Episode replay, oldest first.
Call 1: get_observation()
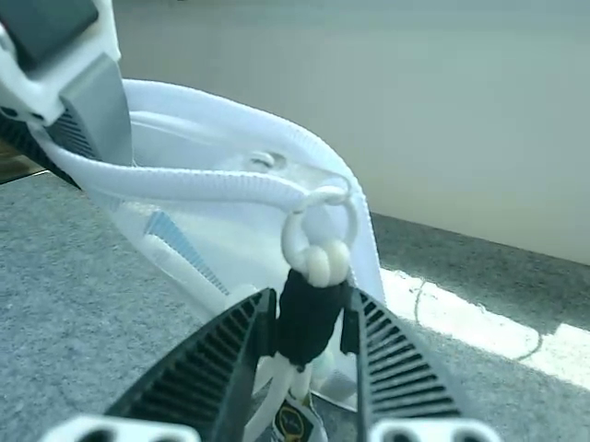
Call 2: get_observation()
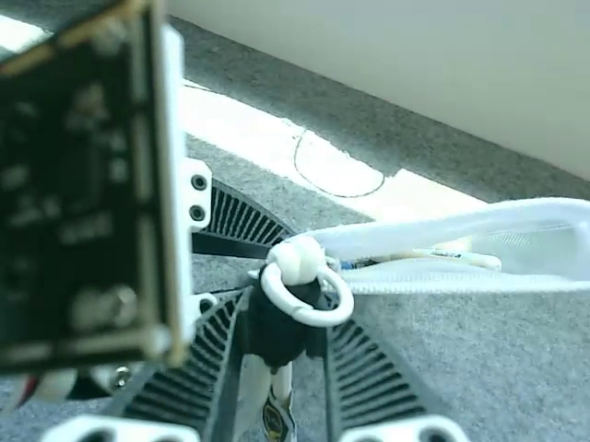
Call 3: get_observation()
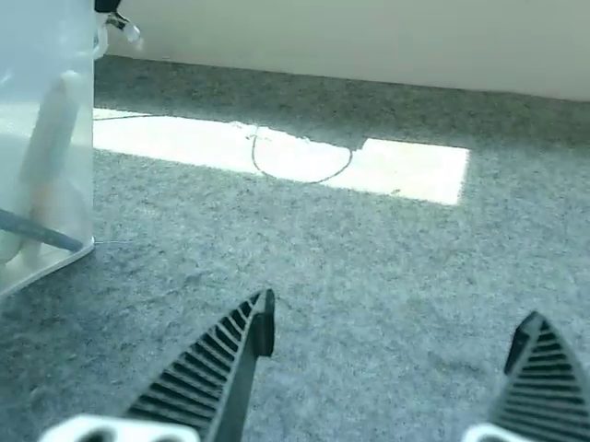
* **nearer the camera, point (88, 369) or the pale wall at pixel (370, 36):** point (88, 369)
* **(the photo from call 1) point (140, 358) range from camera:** 30 centimetres
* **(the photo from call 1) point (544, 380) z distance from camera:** 28 centimetres
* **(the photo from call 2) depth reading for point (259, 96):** 47 centimetres
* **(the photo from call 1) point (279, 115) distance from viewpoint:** 53 centimetres
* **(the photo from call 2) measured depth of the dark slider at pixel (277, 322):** 11 centimetres
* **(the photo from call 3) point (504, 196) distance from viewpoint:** 35 centimetres
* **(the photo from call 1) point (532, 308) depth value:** 35 centimetres
